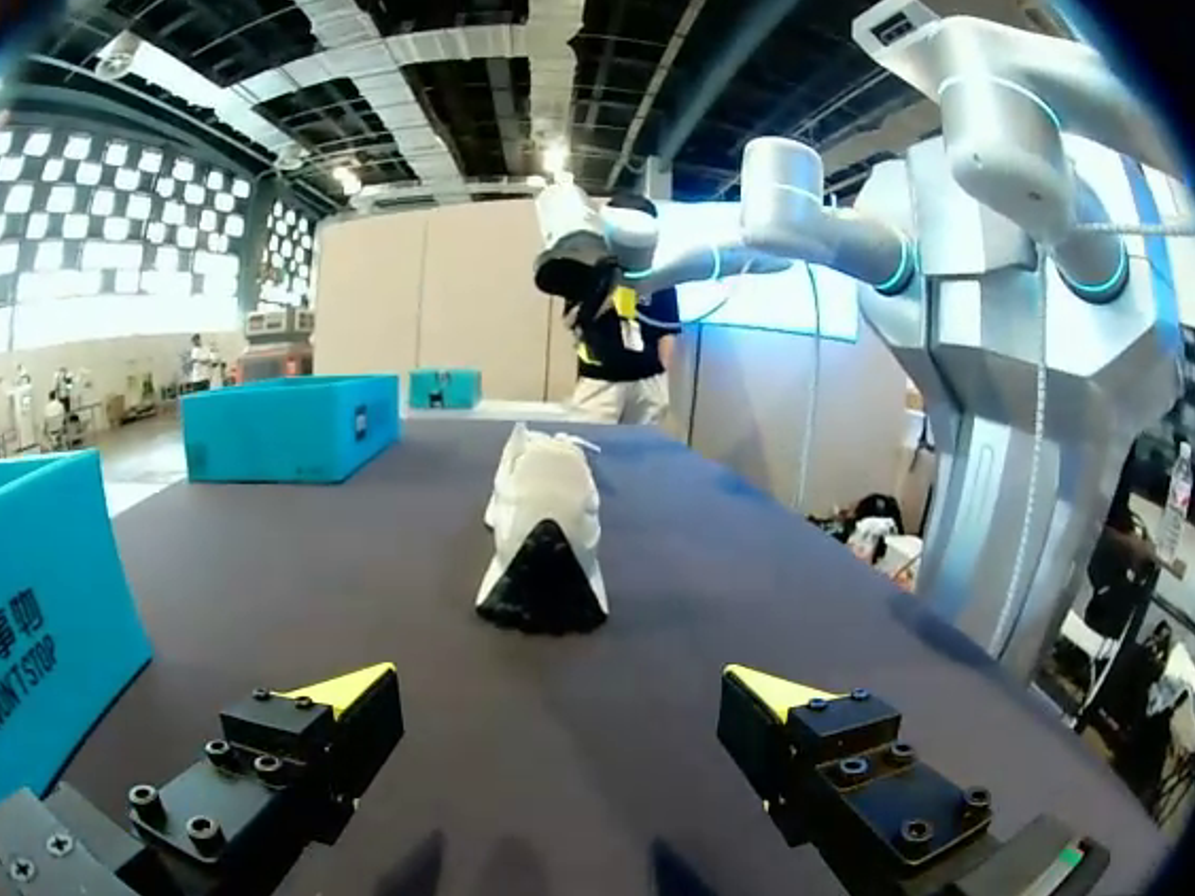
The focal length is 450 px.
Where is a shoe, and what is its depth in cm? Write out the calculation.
Pixel: (540, 582)
Edge pixels: (539, 631), (562, 435)
Span in the image = √((562 - 539)² + (631 - 435)²) = 197 px
Physical span ≈ 12.9 cm
Depth = focal length × physical span / span in the image = 450 × 12.9 / 197 = 29.5 cm
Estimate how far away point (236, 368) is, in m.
3.537
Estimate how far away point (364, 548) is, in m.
0.392
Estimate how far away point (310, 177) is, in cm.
457.6
